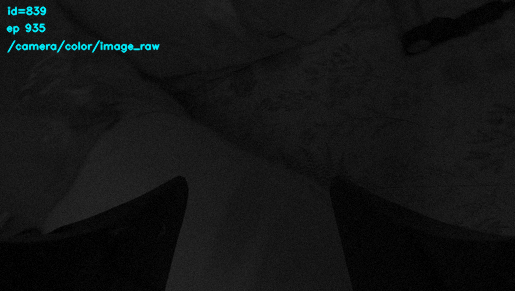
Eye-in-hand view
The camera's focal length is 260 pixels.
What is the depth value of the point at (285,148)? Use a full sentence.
In this image, the depth of the point at (285,148) is roughly 15.7 in.
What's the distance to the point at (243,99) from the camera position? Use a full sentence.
The point at (243,99) appears at a camera distance of 17.9 in.
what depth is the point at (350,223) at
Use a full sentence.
The point at (350,223) appears at a camera distance of 4.6 in.
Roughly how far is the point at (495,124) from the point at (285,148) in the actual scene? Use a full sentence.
Going straight from the point at (495,124) to the point at (285,148) covers 9.9 in.
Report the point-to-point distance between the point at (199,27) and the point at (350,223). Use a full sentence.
The estimated distance from the point at (350,223) to the point at (199,27) is 13.0 in.
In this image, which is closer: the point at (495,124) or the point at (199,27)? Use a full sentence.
Of the two, the point at (495,124) and the point at (199,27), the one nearest the camera is the point at (495,124).
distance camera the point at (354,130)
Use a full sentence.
The z-distance from the camera to the point at (354,130) is 14.2 in.
